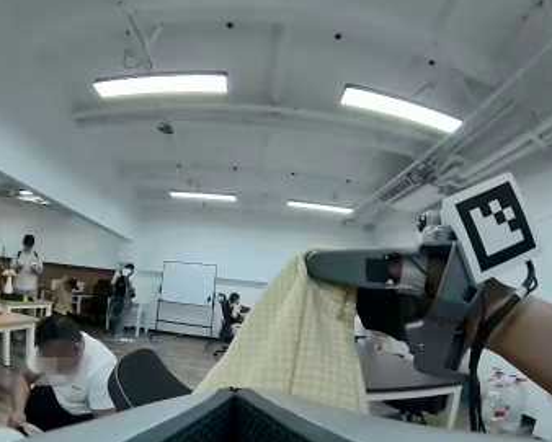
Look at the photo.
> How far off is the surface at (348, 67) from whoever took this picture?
About 2946mm
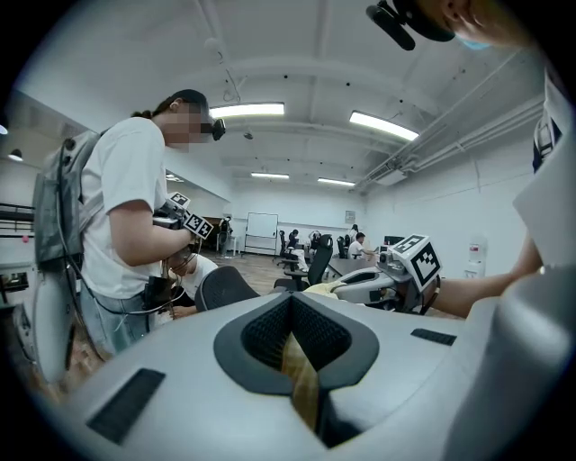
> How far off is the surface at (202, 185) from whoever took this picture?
About 3758mm
